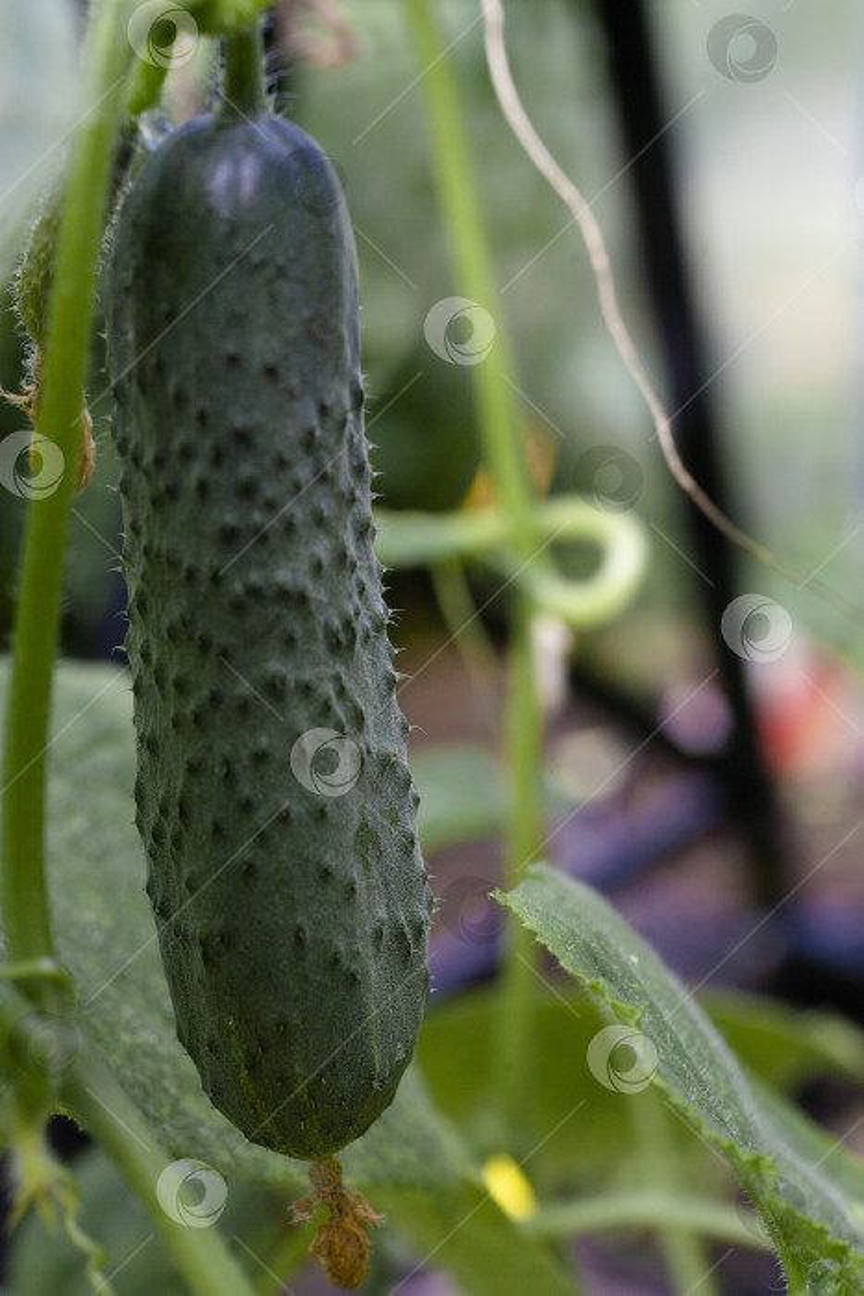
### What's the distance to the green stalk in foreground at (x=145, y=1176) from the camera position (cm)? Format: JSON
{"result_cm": 27.7}

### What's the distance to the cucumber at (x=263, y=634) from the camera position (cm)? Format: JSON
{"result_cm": 25.0}

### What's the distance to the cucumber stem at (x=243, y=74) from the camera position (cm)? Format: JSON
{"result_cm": 25.3}

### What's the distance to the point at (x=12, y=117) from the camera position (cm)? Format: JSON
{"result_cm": 35.5}

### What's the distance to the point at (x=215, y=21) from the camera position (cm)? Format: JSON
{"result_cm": 24.8}

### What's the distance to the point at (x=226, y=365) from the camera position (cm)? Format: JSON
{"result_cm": 24.5}

